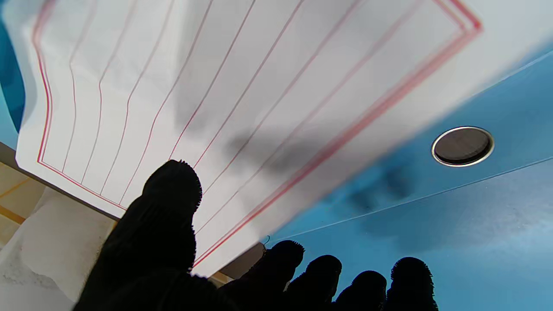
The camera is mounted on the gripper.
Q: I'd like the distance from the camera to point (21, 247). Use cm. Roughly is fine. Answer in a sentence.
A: The estimated depth of point (21, 247) from the camera is 35 cm.
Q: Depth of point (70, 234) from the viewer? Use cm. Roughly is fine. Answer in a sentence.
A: Point (70, 234) appears at a camera distance of 40 cm.
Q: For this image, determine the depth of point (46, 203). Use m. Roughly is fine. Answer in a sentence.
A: From where the picture was taken, point (46, 203) is about 0.41 m away.
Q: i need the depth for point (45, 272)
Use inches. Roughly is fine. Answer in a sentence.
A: From the lens, point (45, 272) is about 14 in away.
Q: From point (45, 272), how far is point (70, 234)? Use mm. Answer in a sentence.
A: distance from point (45, 272) to point (70, 234) is roughly 64 mm
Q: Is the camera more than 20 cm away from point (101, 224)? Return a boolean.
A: true
